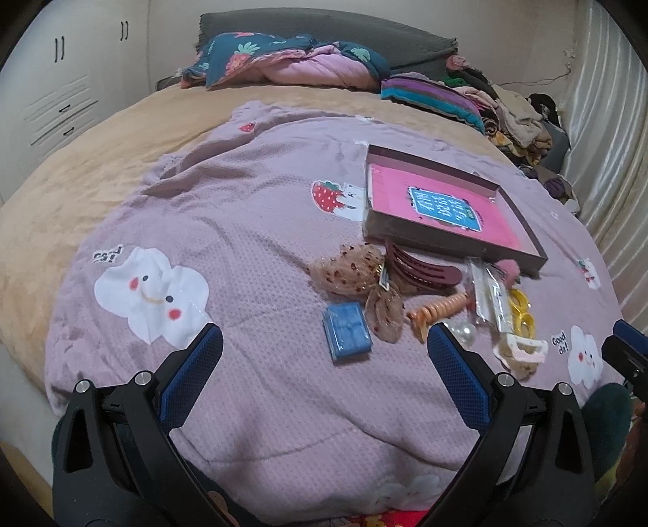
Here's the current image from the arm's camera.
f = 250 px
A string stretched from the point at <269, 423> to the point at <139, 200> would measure 33.1 centimetres.
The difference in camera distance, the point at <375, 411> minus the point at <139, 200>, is -11.6 centimetres.
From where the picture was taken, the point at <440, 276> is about 24.5 centimetres away.
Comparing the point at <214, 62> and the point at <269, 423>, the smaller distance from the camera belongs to the point at <269, 423>.
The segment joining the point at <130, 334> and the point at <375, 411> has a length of 22.0 centimetres.
